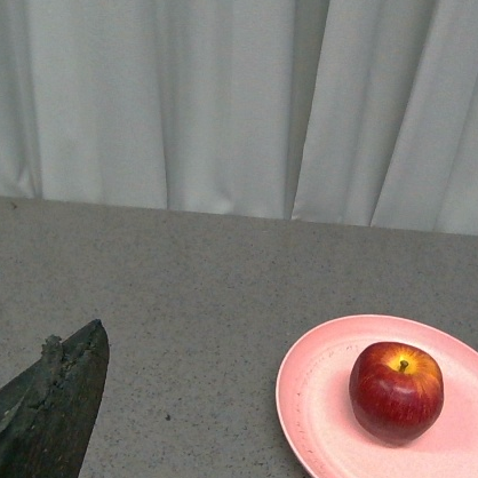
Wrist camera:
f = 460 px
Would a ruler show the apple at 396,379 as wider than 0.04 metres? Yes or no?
Yes.

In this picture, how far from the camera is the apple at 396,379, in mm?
364 millimetres.

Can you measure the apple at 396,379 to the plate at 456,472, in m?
0.097 metres.

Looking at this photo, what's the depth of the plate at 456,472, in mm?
373 millimetres.

